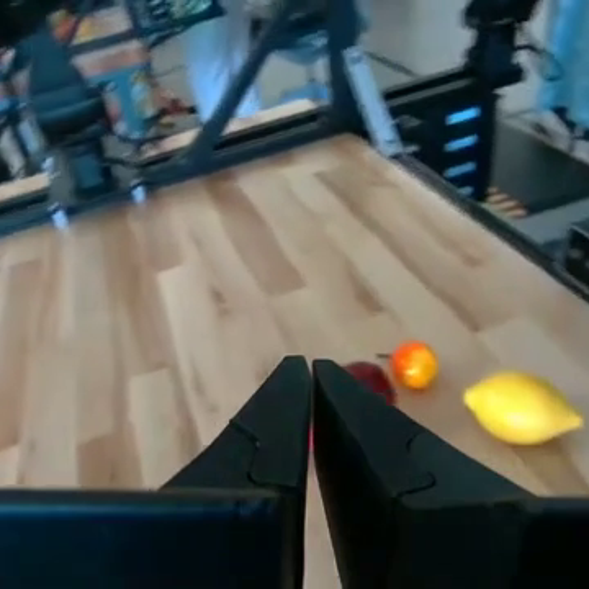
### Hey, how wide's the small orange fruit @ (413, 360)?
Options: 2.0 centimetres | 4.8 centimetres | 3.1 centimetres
3.1 centimetres

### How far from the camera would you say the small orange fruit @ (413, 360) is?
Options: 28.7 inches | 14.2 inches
14.2 inches

